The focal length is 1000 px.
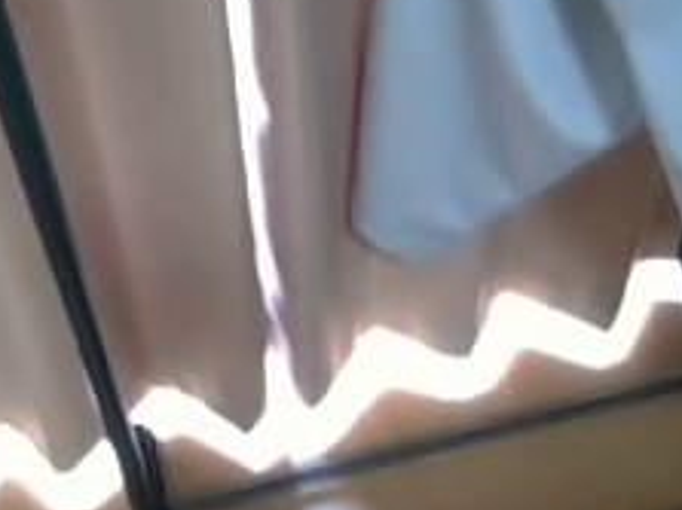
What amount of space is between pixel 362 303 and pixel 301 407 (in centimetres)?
16.1

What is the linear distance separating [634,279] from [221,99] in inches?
24.06

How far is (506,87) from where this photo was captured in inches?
31.41

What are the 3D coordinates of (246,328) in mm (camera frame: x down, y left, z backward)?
(77, 106, -1077)

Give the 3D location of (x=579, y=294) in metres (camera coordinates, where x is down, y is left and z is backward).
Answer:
(0.046, -0.279, -1.230)

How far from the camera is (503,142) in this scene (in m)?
0.853

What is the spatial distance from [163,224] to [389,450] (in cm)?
43.1

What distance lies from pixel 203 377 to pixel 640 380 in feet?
1.746

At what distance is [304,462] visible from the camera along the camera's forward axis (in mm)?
1193

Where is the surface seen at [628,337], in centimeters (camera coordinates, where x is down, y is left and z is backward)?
(10.1, -35.2, -128.8)

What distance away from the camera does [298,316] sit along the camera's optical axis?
3.548ft

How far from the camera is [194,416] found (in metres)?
1.204

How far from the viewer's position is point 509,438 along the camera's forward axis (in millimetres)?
1215

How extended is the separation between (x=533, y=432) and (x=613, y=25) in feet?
2.063

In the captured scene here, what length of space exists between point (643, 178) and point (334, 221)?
0.326 metres

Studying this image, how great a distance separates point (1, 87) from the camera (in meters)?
0.550

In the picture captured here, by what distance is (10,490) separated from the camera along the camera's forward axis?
1.194 m

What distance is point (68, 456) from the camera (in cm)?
110.5
